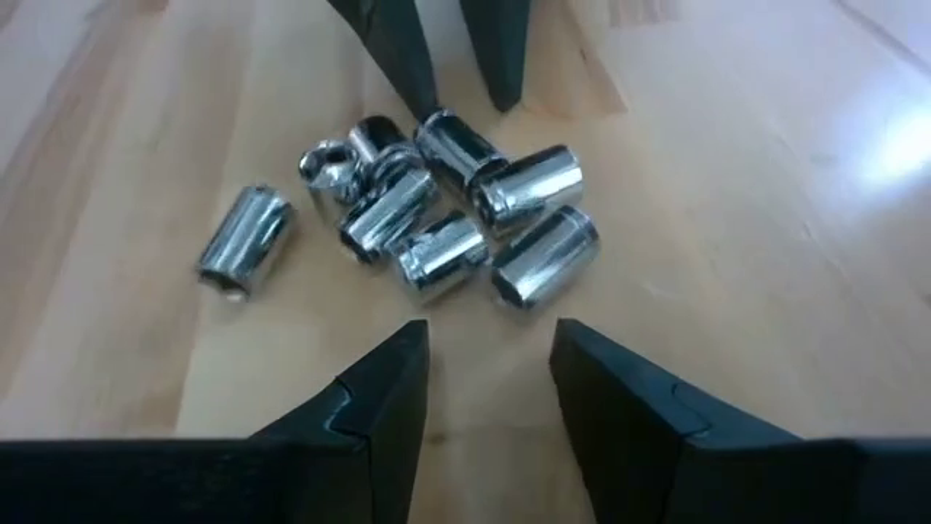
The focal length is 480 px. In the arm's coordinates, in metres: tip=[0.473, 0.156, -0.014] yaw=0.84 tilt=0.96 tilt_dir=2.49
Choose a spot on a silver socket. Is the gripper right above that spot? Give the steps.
Silver socket: at (243, 248)
Where the gripper would land: (508, 338)
Error right in the picture ~ -0.063 m
Error up in the picture ~ 0.019 m
Picture right, in the arm's axes = (cos(yaw), sin(yaw)) = (cos(0.84), sin(0.84)) = (0.667, 0.745)
Picture up, in the arm's axes = (-sin(yaw), cos(yaw)) = (-0.745, 0.667)
Move = error right * picture right + error up * picture up = -0.063 * (0.667, 0.745) + 0.019 * (-0.745, 0.667) = (-0.056, -0.034) m
Target = tip + move = (0.473, 0.156) + (-0.056, -0.034) = (0.417, 0.122) m
Length of the move = sqrt((-0.056)**2 + (-0.034)**2) = 0.066 m
Lined up (within 0.02 m)? 0.066 >= 0.02, so no
